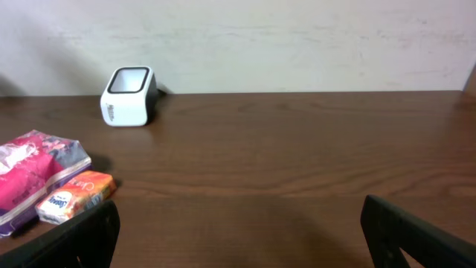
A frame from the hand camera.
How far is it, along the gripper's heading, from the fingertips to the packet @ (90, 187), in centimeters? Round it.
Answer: 17 centimeters
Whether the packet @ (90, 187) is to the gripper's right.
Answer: no
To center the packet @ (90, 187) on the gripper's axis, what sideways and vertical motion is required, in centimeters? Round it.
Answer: left: 18 centimeters and down: 11 centimeters
